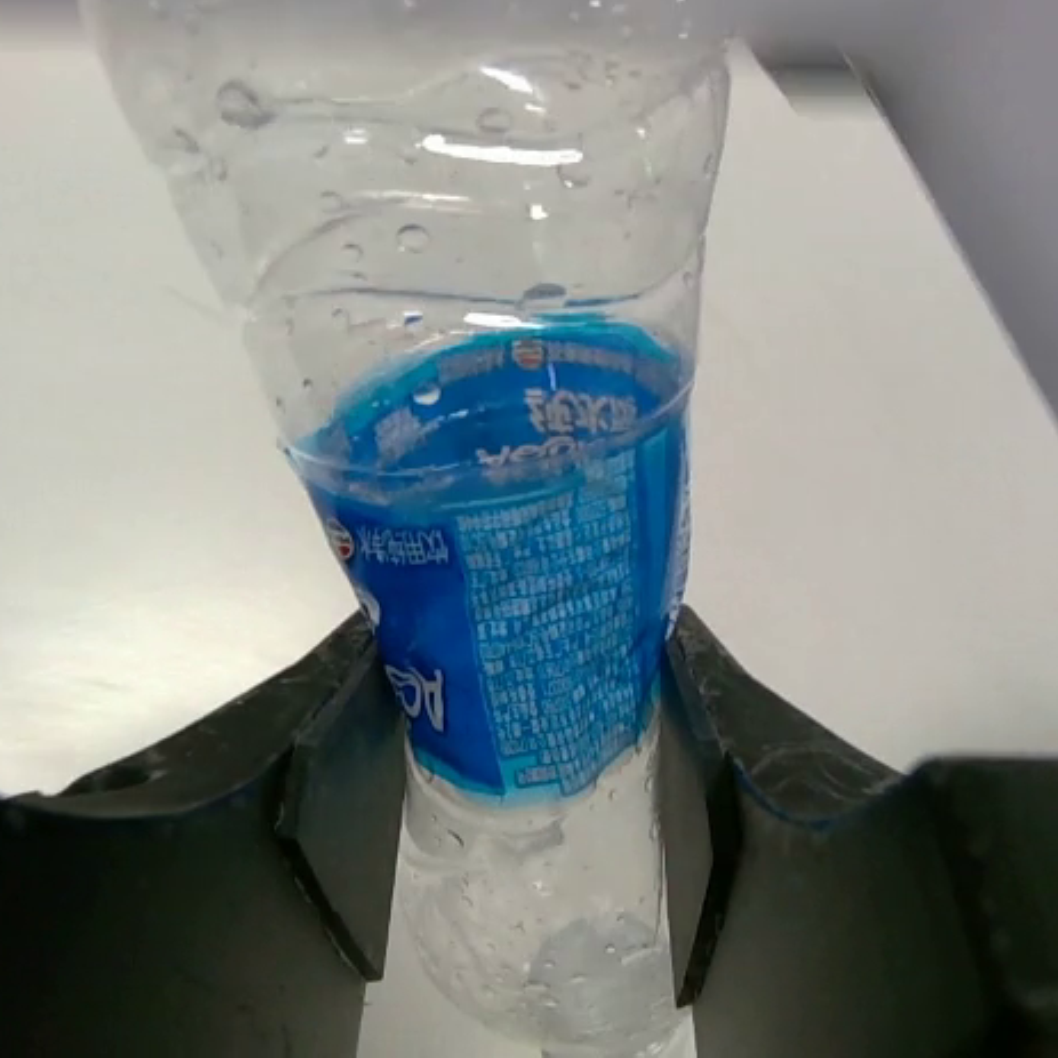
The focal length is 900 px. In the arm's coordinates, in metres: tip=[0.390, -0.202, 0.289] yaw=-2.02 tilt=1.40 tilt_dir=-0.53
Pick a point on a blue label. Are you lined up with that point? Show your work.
Blue label: pixel (508, 663)
Spot straight below the gripper: (289, 841)
Gap right in the image ≈ -0.016 m (measured parallel to the ground, though from here the point appears right of the landing spot)
Gap up in the image ≈ -0.020 m (measured parallel to the ground, though from here the point appears above the landing spot)
Image right, in the arm's axes = (cos(yaw), sin(yaw)) = (cos(-2.02), sin(-2.02)) = (-0.434, -0.901)
Image up, in the arm's axes = (-sin(yaw), cos(yaw)) = (0.901, -0.434)
Move = gap right × image right + gap up × image up = -0.016 × (-0.434, -0.901) + (-0.020) × (0.901, -0.434) = (-0.011, 0.023) m
New position = tip + move = (0.390, -0.202) + (-0.011, 0.023) = (0.379, -0.179) m
Distance to move = √((-0.011)² + 0.023²) = 0.025 m
Lined up (within 0.02 m)? 0.025 ≥ 0.02, so no
